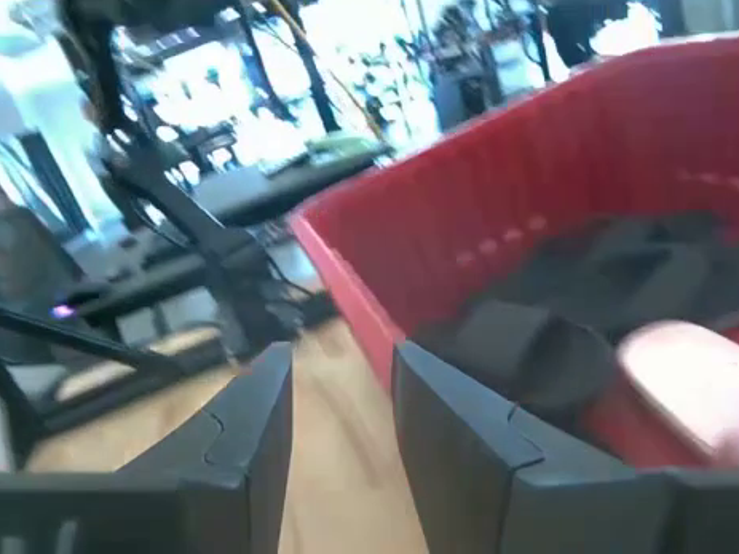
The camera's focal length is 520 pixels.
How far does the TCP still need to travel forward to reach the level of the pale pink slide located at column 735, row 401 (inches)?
7
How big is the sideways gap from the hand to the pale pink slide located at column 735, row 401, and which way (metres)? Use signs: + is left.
-0.27
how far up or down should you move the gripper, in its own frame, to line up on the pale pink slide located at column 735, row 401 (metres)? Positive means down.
0.14
